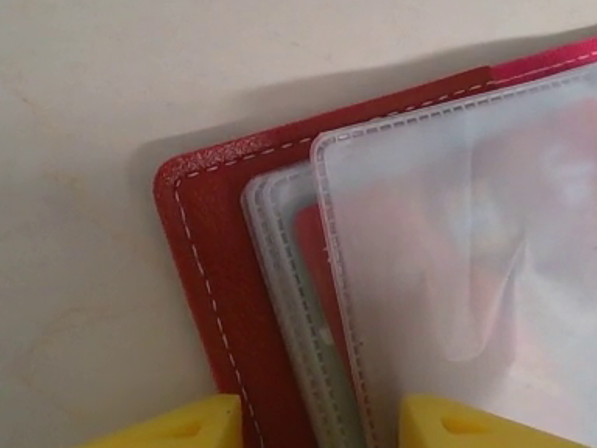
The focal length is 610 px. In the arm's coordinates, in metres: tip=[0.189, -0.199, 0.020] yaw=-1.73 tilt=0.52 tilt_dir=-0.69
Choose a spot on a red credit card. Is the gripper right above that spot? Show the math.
Red credit card: at (574, 161)
Spot straight below the gripper: (315, 417)
Gap right in the image ≈ 0.046 m
Gap up in the image ≈ 0.041 m
Image right, in the arm's axes = (cos(yaw), sin(yaw)) = (cos(-1.73), sin(-1.73)) = (-0.159, -0.987)
Image up, in the arm's axes = (-sin(yaw), cos(yaw)) = (0.987, -0.159)
Move = gap right × image right + gap up × image up = 0.046 × (-0.159, -0.987) + 0.041 × (0.987, -0.159) = (0.033, -0.052) m
Target = tip + move = (0.189, -0.199) + (0.033, -0.052) = (0.222, -0.251) m
Length of the move = √(0.033² + (-0.052)²) = 0.062 m
Lined up (within 0.02 m)? 0.062 ≥ 0.02, so no
